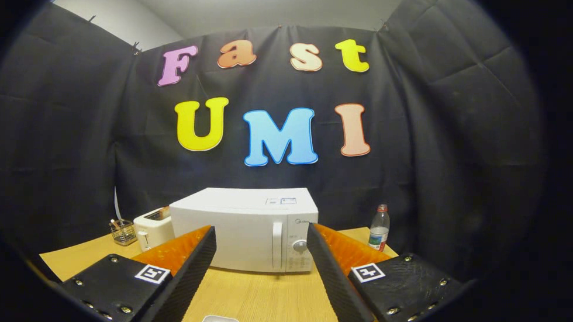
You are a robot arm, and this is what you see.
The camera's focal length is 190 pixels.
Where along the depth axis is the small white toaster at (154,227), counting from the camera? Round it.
44 centimetres.
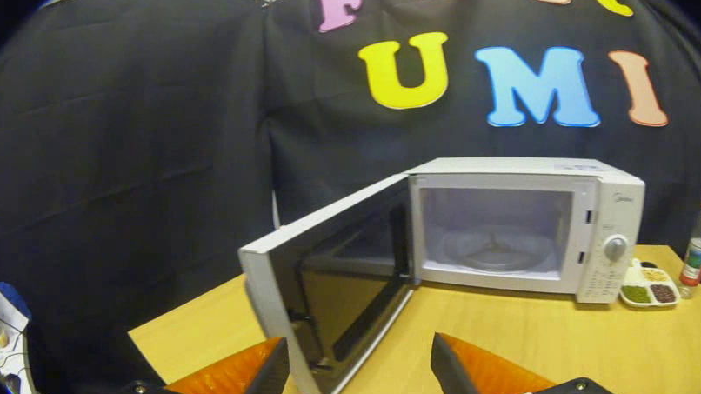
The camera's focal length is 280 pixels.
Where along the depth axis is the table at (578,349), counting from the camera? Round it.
23 centimetres.
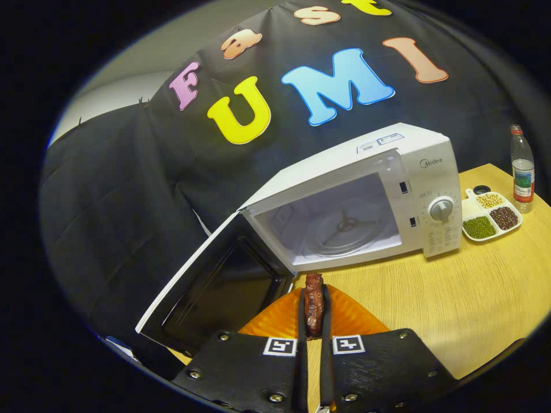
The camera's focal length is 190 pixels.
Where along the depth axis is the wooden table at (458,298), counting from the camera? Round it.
14 centimetres.
